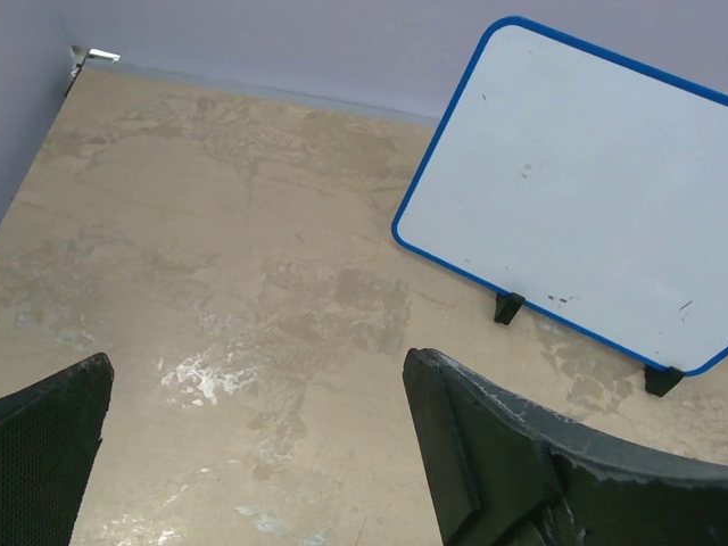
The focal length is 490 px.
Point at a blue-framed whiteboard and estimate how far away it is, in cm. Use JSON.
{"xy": [585, 199], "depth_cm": 38.2}
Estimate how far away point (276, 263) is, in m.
0.468
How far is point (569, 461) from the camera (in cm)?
6.9
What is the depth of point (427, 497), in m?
0.380
